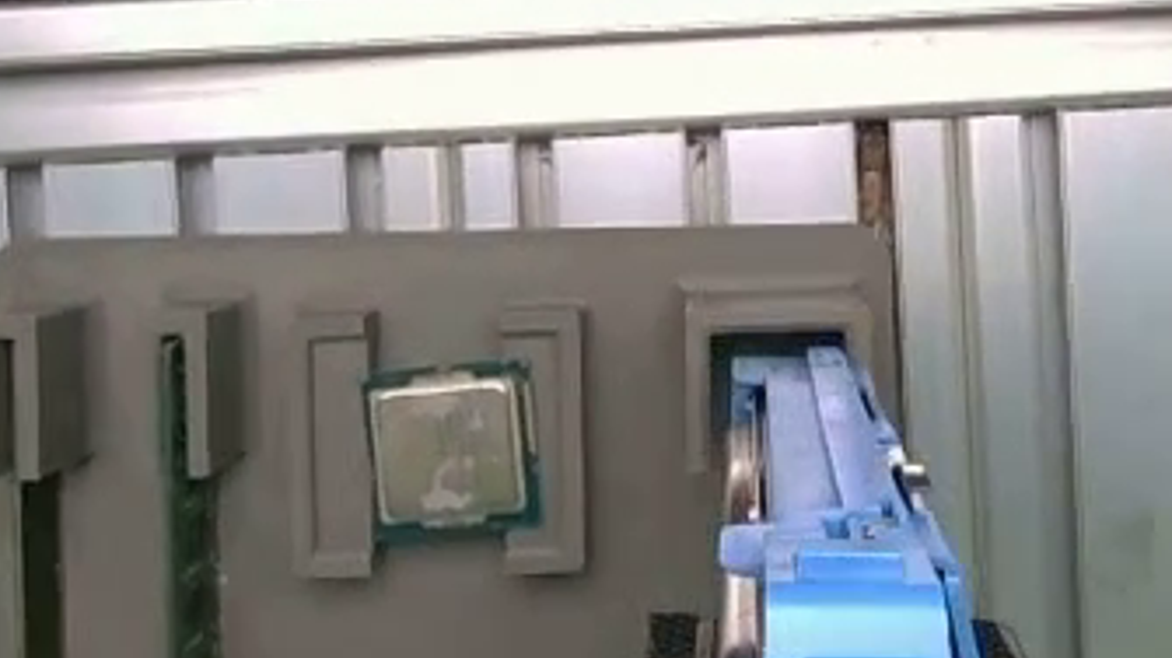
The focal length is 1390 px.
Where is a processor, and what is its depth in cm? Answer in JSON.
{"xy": [453, 449], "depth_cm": 30.4}
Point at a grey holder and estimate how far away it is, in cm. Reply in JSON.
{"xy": [627, 274], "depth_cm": 31.8}
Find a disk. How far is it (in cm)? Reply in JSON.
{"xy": [823, 449], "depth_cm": 18.7}
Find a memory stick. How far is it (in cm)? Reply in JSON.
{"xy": [190, 575], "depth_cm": 30.0}
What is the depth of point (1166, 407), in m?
0.330
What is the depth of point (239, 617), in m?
0.314
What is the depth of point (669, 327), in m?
0.318
